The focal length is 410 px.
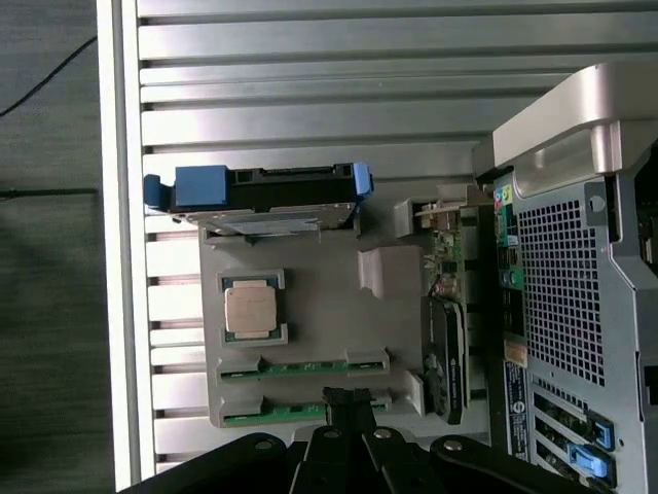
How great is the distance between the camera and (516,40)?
0.381m

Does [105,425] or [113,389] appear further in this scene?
[105,425]

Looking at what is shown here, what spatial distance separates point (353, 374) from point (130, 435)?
0.690 feet

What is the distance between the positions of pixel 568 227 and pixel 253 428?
0.979 ft

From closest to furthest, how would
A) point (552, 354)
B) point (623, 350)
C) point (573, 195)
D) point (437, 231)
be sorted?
point (623, 350)
point (573, 195)
point (552, 354)
point (437, 231)

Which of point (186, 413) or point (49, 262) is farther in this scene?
point (49, 262)

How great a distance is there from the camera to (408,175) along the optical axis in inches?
14.64

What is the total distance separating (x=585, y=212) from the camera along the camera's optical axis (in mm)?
222

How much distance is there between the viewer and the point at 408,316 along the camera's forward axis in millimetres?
362

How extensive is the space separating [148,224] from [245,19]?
0.693 feet

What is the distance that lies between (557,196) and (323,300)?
0.199 meters

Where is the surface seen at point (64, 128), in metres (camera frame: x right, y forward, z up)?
(-0.804, 1.220, 0.377)

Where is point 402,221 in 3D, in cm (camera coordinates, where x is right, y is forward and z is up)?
(6.3, 34.3, 2.5)

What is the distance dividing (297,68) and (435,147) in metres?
0.147

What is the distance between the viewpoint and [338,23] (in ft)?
1.234

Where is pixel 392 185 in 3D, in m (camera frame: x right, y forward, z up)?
(0.058, 0.368, 0.060)

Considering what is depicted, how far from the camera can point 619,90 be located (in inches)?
8.22

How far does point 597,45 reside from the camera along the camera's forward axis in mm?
384

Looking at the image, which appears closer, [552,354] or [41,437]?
[552,354]

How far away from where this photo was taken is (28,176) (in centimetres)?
121.2

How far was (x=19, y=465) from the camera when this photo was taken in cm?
118.0

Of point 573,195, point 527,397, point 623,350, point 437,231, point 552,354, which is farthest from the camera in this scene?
point 527,397

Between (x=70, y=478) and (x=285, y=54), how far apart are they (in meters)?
1.370
